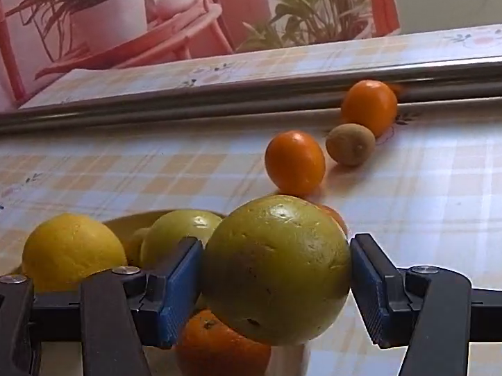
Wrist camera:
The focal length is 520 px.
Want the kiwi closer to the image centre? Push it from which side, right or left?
right
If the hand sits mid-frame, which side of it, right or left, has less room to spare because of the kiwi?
right
